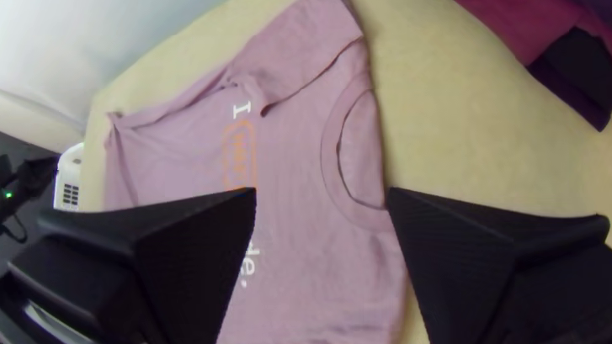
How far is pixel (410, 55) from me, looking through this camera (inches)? 9.9 in
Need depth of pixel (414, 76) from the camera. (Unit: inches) 9.8 in
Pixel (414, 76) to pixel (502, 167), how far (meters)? 0.118 m
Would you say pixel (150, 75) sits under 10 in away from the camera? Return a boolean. false
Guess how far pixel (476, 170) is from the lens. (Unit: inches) 8.3 in
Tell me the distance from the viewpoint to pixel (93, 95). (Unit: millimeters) 772 mm
